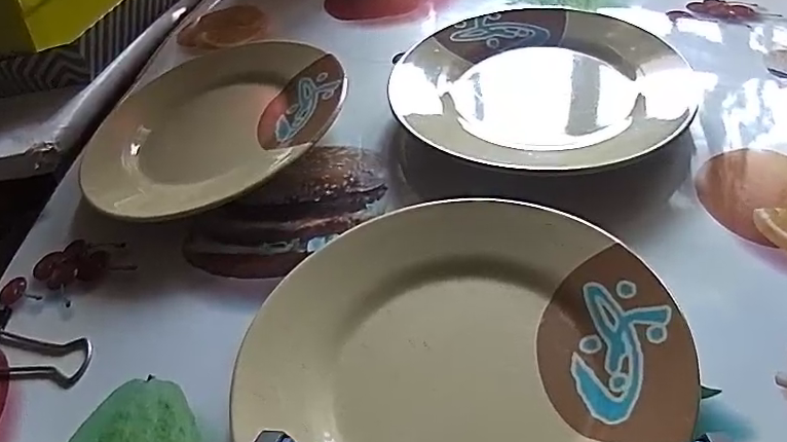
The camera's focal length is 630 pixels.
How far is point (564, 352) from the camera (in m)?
0.207
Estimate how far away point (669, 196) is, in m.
0.257
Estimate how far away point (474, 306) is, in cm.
22.3
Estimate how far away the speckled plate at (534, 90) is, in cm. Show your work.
Physical size ≈ 15.0 cm
Edges: (388, 89), (700, 89)
Size in the image = 700 − 388 = 312 px
Depth = focal length × physical size / size in the image = 630 × 15.0 / 312 = 30.3 cm
